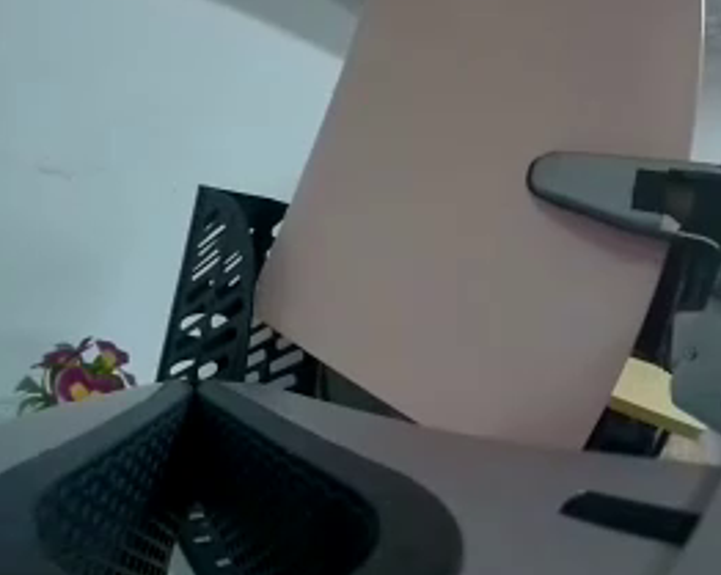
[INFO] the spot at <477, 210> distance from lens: 248 mm
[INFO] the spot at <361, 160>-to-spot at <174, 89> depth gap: 189 mm
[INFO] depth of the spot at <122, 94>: 416 mm
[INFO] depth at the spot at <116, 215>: 467 mm
